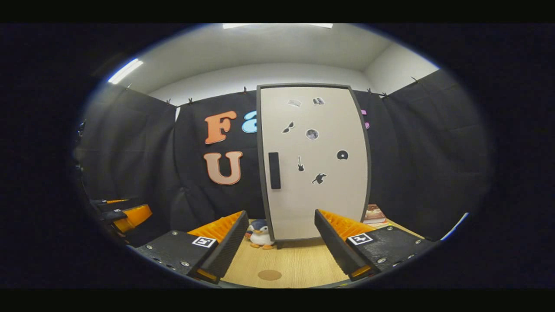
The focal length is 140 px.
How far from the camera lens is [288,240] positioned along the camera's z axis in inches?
19.23

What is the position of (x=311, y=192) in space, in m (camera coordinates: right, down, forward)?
(0.118, 0.130, 0.458)

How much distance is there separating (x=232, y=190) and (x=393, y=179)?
1.464 m

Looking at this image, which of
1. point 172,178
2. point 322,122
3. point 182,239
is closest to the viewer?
point 182,239

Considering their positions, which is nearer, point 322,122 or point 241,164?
point 322,122

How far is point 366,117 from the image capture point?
41.40 inches

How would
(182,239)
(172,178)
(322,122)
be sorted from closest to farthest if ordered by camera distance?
(182,239) < (322,122) < (172,178)

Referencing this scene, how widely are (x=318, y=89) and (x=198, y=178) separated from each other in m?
1.105

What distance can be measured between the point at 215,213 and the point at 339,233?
1204 mm

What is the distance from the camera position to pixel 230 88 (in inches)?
64.87

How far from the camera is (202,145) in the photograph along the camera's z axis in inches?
39.63

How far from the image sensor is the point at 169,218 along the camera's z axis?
78.1cm

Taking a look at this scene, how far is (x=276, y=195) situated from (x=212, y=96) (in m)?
1.194

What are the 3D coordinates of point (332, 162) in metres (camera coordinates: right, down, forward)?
(0.189, 0.011, 0.450)

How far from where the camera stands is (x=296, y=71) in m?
1.679

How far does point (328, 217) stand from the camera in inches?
5.15

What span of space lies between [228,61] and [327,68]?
162.0 centimetres

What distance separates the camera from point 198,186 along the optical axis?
3.303 ft

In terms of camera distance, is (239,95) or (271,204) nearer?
(271,204)

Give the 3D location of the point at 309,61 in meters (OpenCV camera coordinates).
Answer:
(0.522, -1.830, 1.682)

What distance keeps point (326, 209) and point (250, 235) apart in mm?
471

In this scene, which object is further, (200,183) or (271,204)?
(200,183)

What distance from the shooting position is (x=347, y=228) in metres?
0.098
